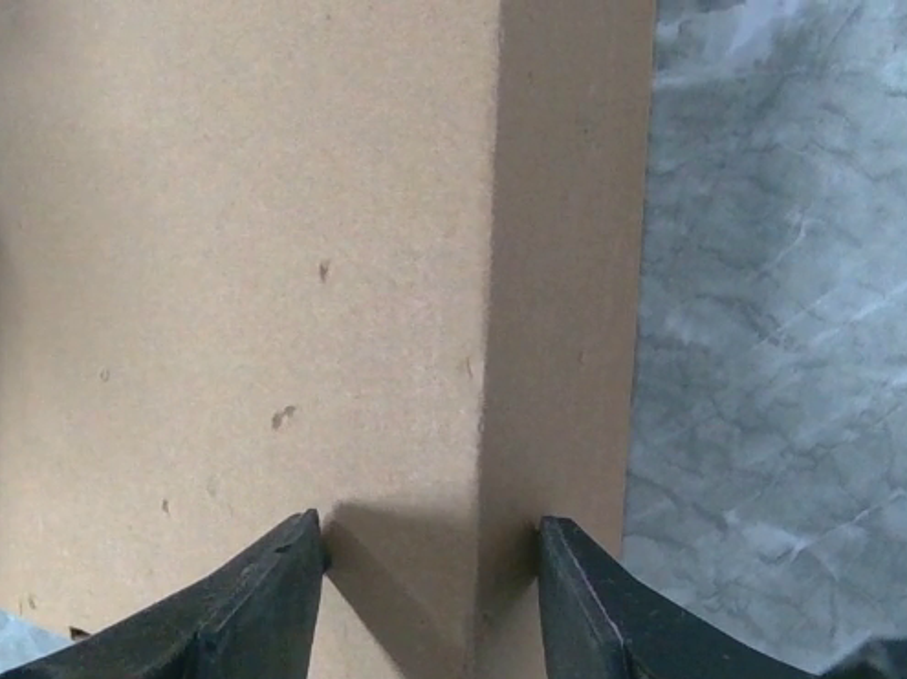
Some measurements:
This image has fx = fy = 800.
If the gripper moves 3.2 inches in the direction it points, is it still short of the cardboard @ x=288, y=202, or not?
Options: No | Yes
No
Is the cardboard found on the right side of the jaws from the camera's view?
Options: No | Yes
No
